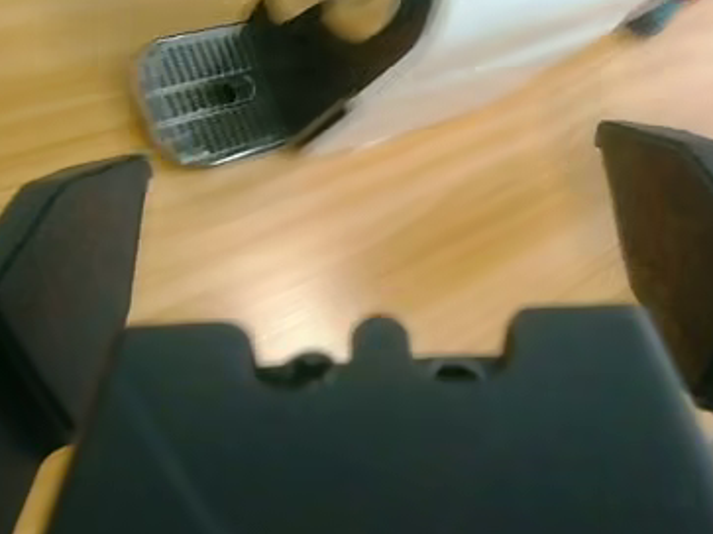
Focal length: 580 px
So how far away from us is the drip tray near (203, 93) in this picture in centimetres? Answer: 35.6 centimeters
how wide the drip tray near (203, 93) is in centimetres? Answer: 7.8 centimeters
